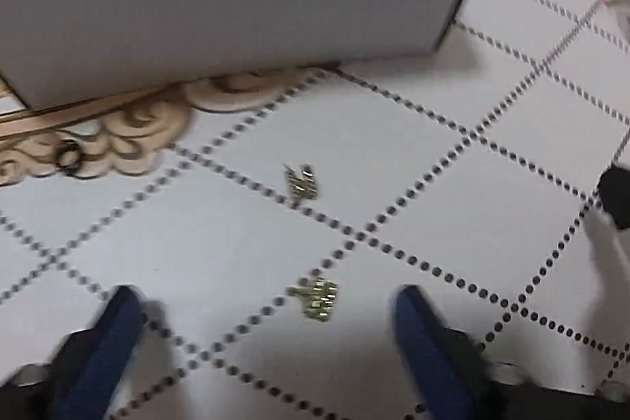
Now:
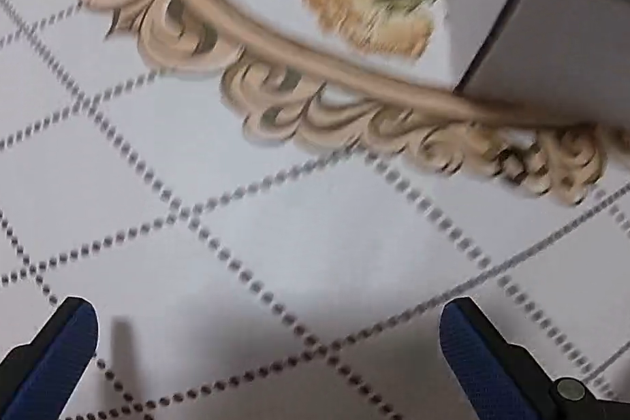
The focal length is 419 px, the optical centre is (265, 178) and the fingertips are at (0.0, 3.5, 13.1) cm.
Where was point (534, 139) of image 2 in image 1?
[97, 125]
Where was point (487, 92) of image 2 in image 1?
[51, 101]
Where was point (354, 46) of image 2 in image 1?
out of view
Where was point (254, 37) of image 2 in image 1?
out of view
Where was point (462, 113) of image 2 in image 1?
[32, 128]
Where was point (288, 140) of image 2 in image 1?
out of view
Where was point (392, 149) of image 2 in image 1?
out of view
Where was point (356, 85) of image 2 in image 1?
out of view
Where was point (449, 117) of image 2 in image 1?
[21, 136]
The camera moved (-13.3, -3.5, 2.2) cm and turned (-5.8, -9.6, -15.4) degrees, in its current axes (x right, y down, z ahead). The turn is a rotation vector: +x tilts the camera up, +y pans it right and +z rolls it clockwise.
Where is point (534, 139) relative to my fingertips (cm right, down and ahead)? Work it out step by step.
In image 1: (97, 125)
Lens distortion: too large to triangulate
Depth by eye ≈ 13.7 cm
Right of the camera ≈ 10.3 cm
Down from the camera ≈ -1.5 cm
Offset = (right, down, depth) - fingertips = (10.3, -1.5, 13.7) - (0.0, 3.5, 13.1) = (10.3, -5.0, 0.6) cm
Between the fingers? no
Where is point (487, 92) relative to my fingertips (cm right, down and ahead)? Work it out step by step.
In image 1: (51, 101)
Lens distortion: too large to triangulate
Depth by eye ≈ 13.7 cm
Right of the camera ≈ 8.2 cm
Down from the camera ≈ -3.2 cm
Offset = (right, down, depth) - fingertips = (8.2, -3.2, 13.7) - (0.0, 3.5, 13.1) = (8.2, -6.7, 0.6) cm
Between the fingers? no
